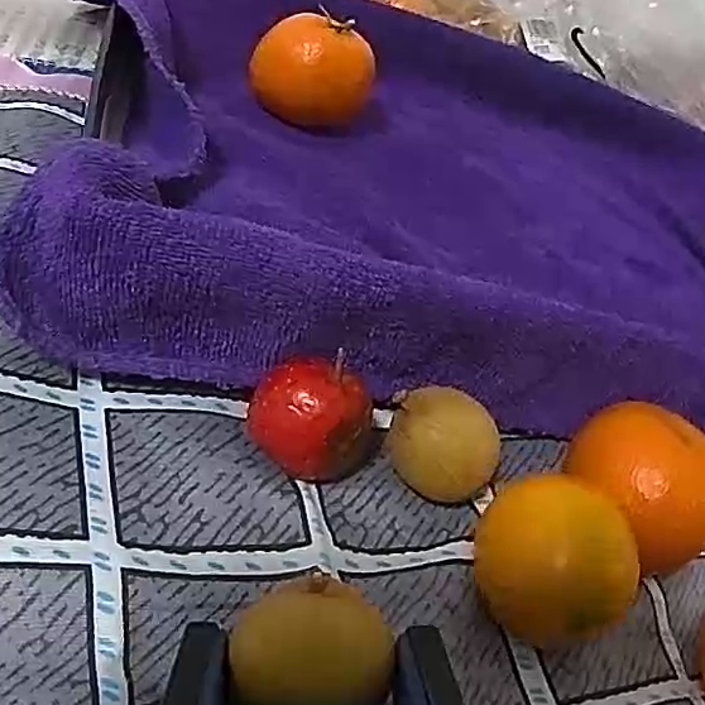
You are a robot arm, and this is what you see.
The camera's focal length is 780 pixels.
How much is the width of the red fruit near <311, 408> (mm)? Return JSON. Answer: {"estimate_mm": 26}
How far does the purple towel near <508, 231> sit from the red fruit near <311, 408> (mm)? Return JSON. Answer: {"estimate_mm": 139}
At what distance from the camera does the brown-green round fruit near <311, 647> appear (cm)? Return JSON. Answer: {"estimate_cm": 10.6}
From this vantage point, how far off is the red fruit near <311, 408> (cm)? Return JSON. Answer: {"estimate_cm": 14.7}
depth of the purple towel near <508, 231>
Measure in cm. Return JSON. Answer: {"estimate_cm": 25.0}
